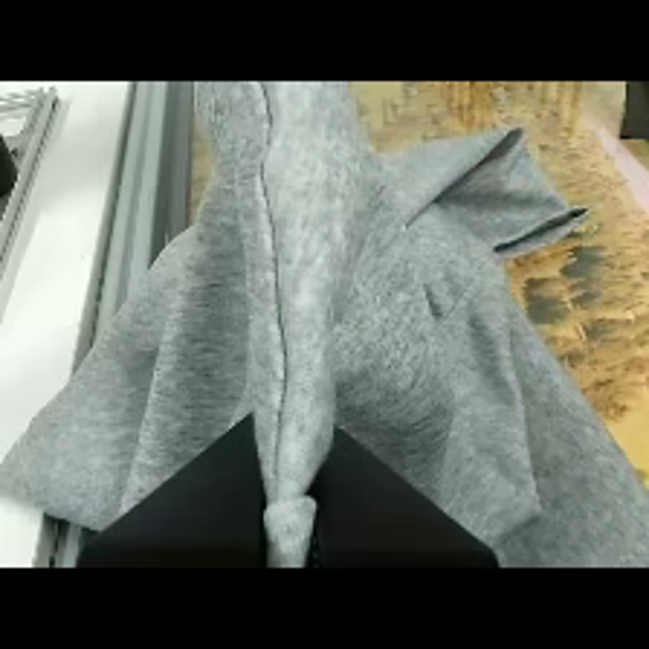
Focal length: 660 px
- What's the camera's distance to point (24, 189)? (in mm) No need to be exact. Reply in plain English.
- Looking through the camera, point (24, 189) is about 626 mm away.
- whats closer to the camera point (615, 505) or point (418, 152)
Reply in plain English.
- Point (615, 505) and point (418, 152) differ in depth, and the closer of them is point (615, 505).
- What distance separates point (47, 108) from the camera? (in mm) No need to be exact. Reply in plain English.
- From the lens, point (47, 108) is about 762 mm away.
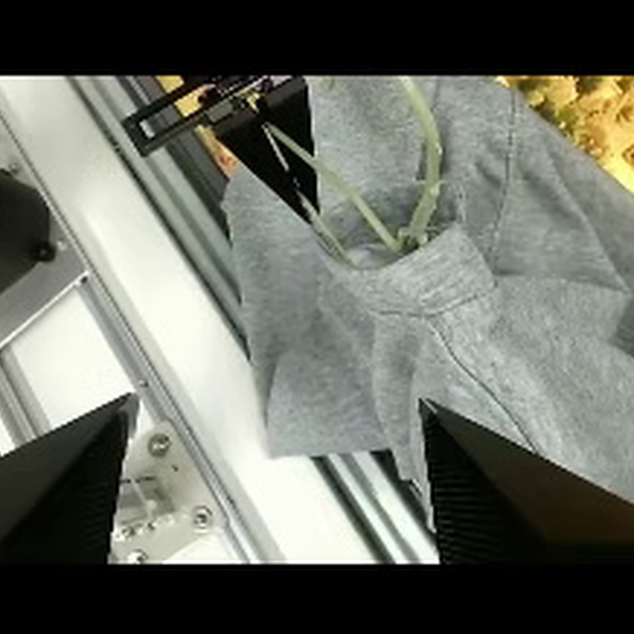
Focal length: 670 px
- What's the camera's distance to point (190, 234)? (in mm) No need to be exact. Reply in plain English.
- Looking through the camera, point (190, 234) is about 611 mm away.
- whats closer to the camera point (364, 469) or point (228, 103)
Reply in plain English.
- Point (364, 469) and point (228, 103) differ in depth, and the closer of them is point (228, 103).
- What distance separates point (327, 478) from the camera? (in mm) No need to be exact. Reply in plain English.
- From the lens, point (327, 478) is about 530 mm away.
